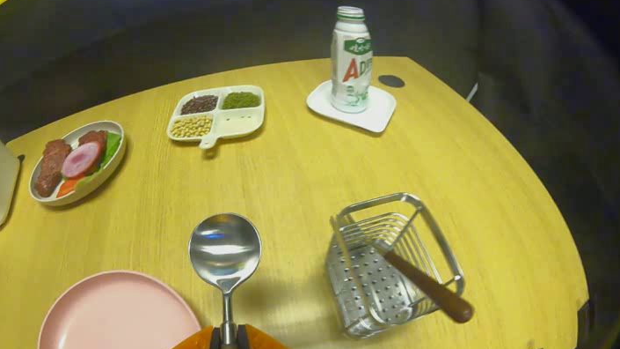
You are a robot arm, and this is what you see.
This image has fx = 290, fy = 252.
Depth reading at point <40, 97>?
[A] 0.262 m
[B] 0.456 m
[C] 0.151 m
Answer:
[B] 0.456 m
What distance separates point <103, 53> from point <64, 205>?
[A] 0.404 m
[B] 0.281 m
Answer:
[A] 0.404 m
Distance of point <229, 140> from the lens?
[A] 2.018 m
[B] 0.919 m
[C] 4.431 m
[D] 0.419 m
Answer:
[D] 0.419 m
Which sits further from the lens, point <7, 159> or point <368, 25>?
[A] point <7, 159>
[B] point <368, 25>
Answer:
[B] point <368, 25>
What depth does the camera see point <64, 205> at?
[A] 0.313 m
[B] 0.629 m
[C] 0.156 m
[D] 1.263 m
Answer:
[A] 0.313 m
